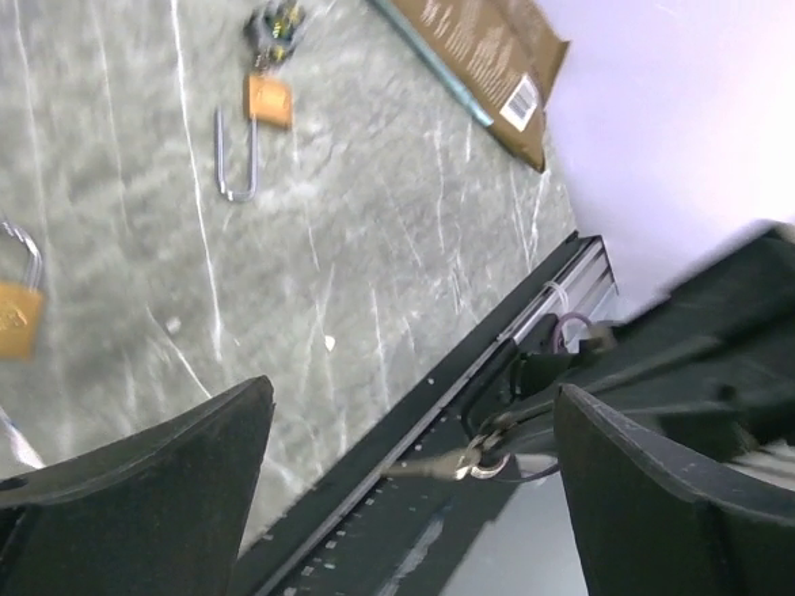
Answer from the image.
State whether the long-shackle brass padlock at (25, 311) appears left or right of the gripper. Left
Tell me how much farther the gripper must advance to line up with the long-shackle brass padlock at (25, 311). 6.7 centimeters
